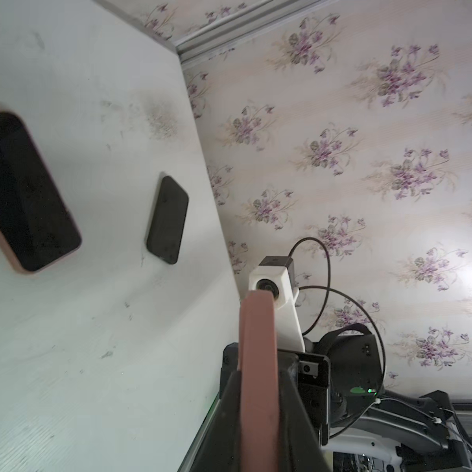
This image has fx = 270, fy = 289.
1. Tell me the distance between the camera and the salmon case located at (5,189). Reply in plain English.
About 26.3 cm.
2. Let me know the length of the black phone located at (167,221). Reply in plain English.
My estimate is 15.2 cm.
